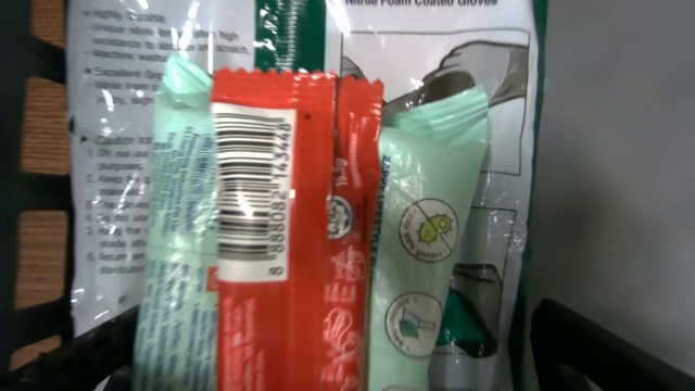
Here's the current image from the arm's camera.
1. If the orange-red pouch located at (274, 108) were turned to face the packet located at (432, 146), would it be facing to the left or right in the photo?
right
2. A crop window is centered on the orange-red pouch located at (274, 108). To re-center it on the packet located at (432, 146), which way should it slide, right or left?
right
